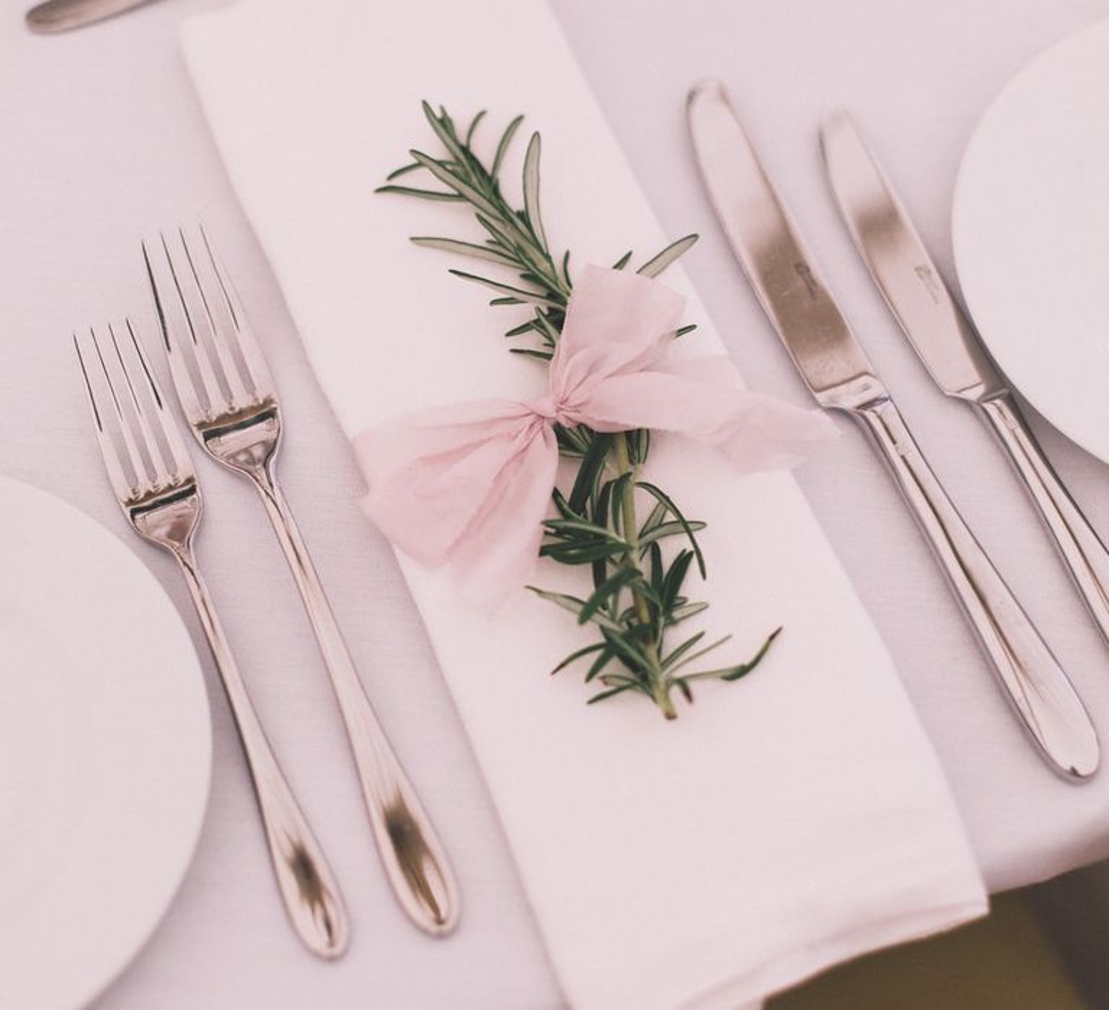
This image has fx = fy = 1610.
depth to the point at (780,271): 487 mm
lens-to-point at (165,16) distance: 542 mm
the silver fork at (247,446) range from camera: 461 mm
the rosemary sprig at (602,458) depth value: 427 mm
the fork handle at (373,749) camera distance: 419 mm
the knife handle at (989,606) observed depth: 432 mm
the silver dinner knife at (885,427) camera depth: 460 mm
